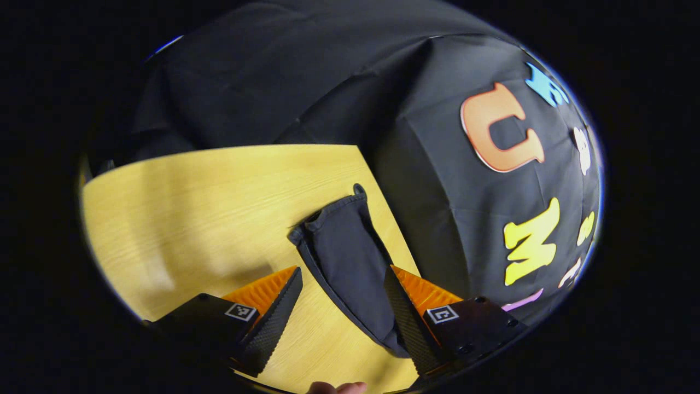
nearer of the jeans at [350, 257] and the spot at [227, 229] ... the spot at [227, 229]
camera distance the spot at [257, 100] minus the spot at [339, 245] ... 14.5 centimeters
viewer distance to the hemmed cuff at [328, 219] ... 24.7 centimeters
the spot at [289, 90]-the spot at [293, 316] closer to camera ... the spot at [293, 316]
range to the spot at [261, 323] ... 5.7 centimeters
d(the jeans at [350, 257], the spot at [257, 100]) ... 53.7 centimeters
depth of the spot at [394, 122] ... 43.0 centimeters
